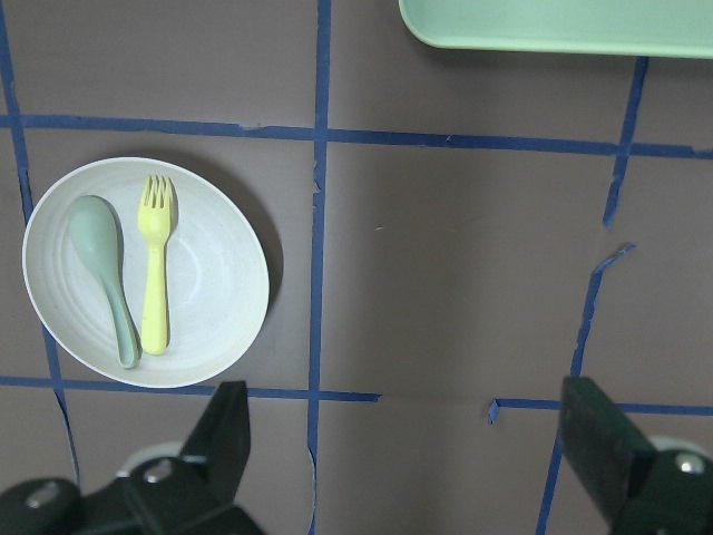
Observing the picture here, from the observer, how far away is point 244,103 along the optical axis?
15.85 inches

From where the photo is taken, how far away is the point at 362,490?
0.524 m

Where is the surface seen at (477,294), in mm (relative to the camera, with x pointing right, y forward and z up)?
(97, 454, -25)

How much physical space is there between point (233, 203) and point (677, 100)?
35.3 cm

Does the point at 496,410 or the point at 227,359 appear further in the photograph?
the point at 496,410

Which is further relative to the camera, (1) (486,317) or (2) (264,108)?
(1) (486,317)

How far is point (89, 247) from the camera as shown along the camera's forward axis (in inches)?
17.29

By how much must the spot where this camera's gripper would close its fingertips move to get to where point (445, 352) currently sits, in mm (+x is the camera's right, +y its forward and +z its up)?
(61, 313, -40)

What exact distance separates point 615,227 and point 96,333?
45.7cm

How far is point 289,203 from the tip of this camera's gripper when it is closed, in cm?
29.4

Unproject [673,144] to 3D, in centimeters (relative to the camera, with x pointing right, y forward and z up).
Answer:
(24.3, 41.1, 9.6)

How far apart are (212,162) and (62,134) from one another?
11.9cm

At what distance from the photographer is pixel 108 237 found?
1.433 ft

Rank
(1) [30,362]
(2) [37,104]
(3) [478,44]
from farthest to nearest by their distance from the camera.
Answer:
(1) [30,362]
(2) [37,104]
(3) [478,44]

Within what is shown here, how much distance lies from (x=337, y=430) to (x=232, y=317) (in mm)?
151

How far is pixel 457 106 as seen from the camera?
15.84 inches

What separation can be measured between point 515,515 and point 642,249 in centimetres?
29.7

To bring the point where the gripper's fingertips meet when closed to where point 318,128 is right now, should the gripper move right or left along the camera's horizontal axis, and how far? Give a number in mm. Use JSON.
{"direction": "left", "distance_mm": 49}

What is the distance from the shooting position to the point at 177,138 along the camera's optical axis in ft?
1.351

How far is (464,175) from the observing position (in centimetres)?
42.0

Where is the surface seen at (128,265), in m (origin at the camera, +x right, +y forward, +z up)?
(-0.204, 0.448, 0.000)

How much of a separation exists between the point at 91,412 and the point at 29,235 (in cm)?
18.5

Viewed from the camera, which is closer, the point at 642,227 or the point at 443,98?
the point at 443,98

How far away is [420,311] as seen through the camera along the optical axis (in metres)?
0.459

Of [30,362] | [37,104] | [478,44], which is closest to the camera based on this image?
[478,44]

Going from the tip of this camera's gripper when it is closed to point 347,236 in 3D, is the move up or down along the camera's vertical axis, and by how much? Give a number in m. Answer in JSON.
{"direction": "up", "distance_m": 0.063}

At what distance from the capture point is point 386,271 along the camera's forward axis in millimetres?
447
